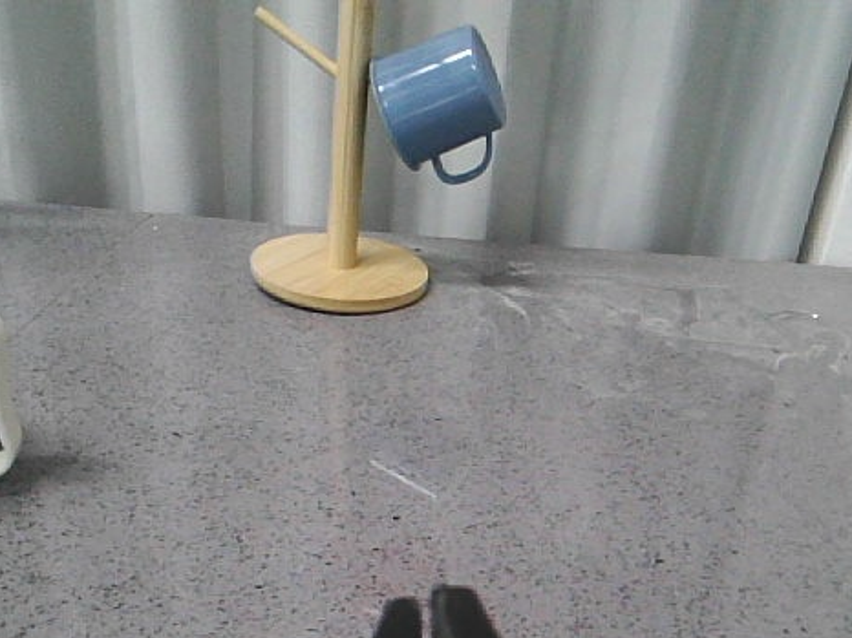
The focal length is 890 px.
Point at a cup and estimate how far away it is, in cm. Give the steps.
Position in the image: (437, 90)
Edges: (388, 133), (500, 89)
Span in the image = √((500 − 388)² + (133 − 89)²) = 120 px
Physical span ≈ 7.6 cm
Depth = focal length × physical span / span in the image = 890 × 7.6 / 120 = 56.4 cm
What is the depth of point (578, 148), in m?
0.74
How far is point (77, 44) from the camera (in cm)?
71.7
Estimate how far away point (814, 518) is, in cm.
41.0
